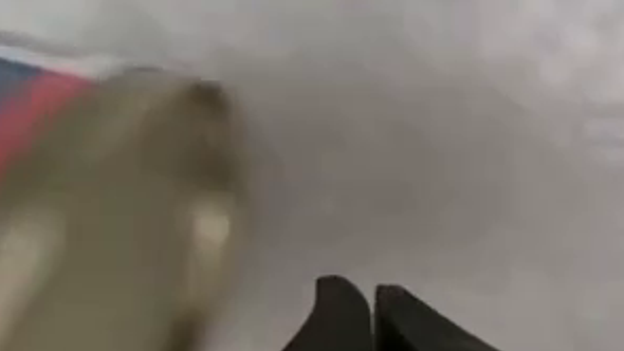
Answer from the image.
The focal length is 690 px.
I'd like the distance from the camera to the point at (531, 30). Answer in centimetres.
The distance between the lens and the point at (531, 30) is 11.7 cm.
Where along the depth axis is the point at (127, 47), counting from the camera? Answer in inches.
Looking through the camera, the point at (127, 47) is about 4.9 in away.
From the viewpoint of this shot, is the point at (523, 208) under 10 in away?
yes
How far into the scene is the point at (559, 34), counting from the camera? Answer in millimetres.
The point at (559, 34) lies at roughly 117 mm from the camera.
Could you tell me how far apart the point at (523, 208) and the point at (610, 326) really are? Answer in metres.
Measured point to point, the point at (523, 208) and the point at (610, 326) are 0.028 m apart.
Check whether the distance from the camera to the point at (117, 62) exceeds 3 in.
yes
